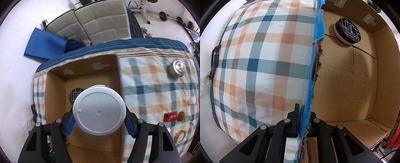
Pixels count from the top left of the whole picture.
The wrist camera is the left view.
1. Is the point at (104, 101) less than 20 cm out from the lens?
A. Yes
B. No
A
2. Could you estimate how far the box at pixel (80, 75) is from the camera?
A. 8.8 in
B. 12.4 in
B
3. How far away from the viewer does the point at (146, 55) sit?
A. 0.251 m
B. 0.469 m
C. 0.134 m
A
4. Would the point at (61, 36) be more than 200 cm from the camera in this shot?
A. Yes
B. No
B
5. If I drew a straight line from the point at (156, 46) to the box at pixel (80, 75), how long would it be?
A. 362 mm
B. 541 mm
A
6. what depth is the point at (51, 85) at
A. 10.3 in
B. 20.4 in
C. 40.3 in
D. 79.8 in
A
